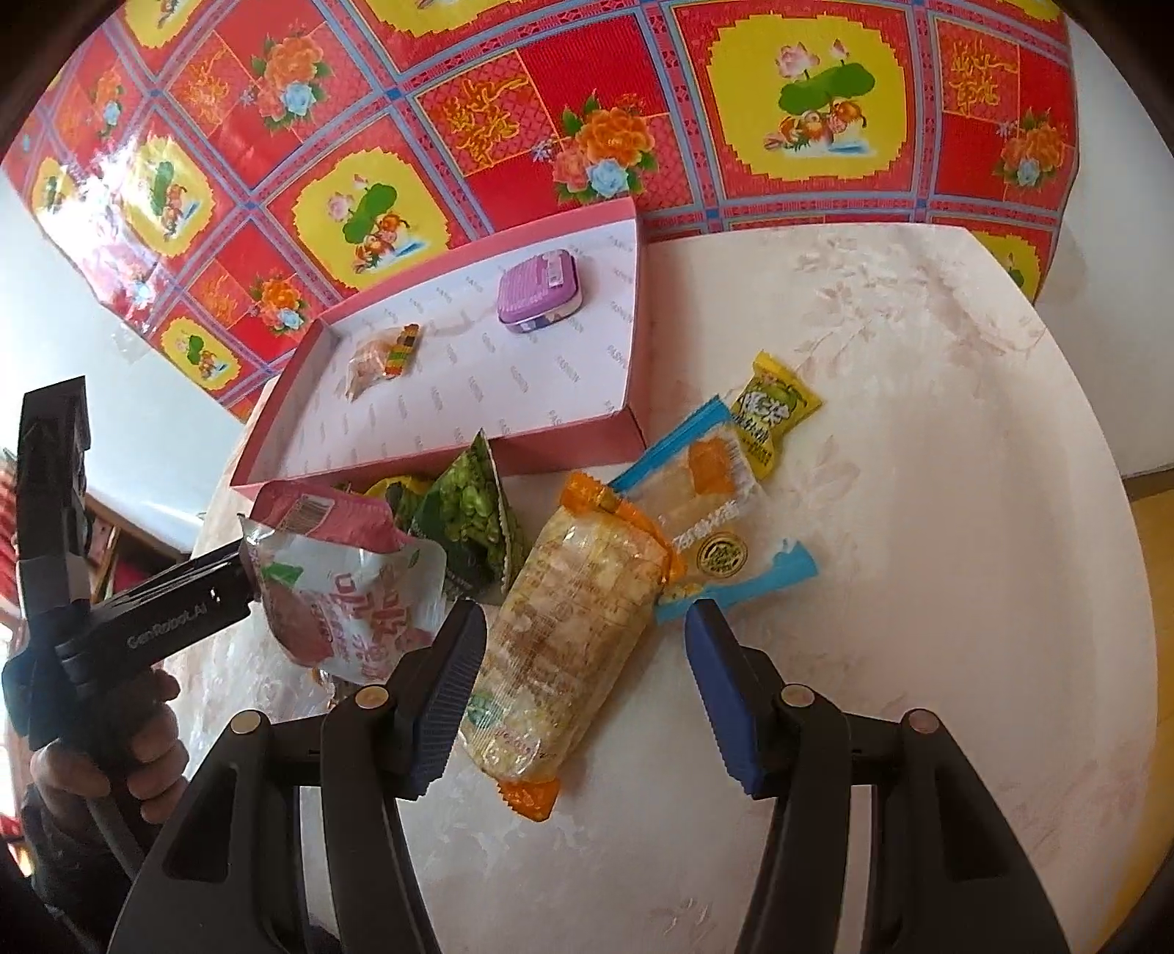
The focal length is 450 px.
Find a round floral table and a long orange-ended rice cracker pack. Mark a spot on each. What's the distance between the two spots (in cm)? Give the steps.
Round floral table: pixel (918, 515), depth ≈ 12.4 cm
Long orange-ended rice cracker pack: pixel (566, 646), depth ≈ 12.1 cm
Difference across the image ≈ 12.4 cm
Depth difference = 12.4 - 12.1 = 0.3 cm
Total distance = √(difference across the image² + depth difference²) = √(12.4² + 0.3²) = 12.4 cm
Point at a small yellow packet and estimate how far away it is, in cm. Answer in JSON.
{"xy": [771, 411], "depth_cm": 15.2}
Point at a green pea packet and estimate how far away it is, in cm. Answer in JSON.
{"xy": [471, 522], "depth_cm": 15.6}
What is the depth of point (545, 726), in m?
0.115
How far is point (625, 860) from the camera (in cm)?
10.7
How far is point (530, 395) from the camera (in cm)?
21.4
